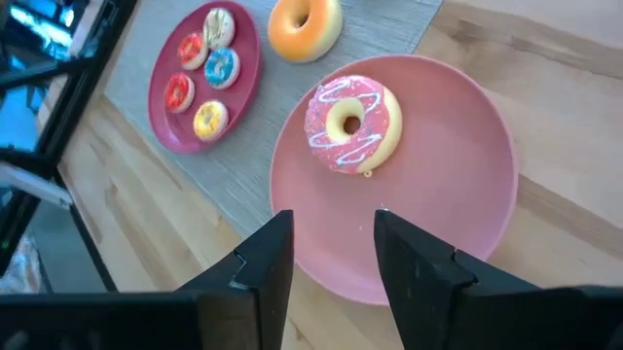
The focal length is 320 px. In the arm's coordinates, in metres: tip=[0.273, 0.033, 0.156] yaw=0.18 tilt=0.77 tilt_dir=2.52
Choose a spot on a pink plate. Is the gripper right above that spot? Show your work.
Pink plate: pixel (457, 224)
Spot straight below the gripper: (438, 228)
Error right in the picture: about 0.014 m
Error up in the picture: about 0.003 m
Picture right, in the arm's axes = (cos(yaw), sin(yaw)) = (cos(0.18), sin(0.18)) = (0.984, 0.179)
Picture up, in the arm's axes = (-sin(yaw), cos(yaw)) = (-0.179, 0.984)
Move = error right * picture right + error up * picture up = 0.014 * (0.984, 0.179) + 0.003 * (-0.179, 0.984) = (0.013, 0.005) m
Goal = tip + move = (0.273, 0.033) + (0.013, 0.005) = (0.286, 0.038) m
Length of the move = sqrt(0.013^2 + 0.005^2) = 0.014 m
Lined up (within 0.02 m)? 0.014 < 0.02, so yes
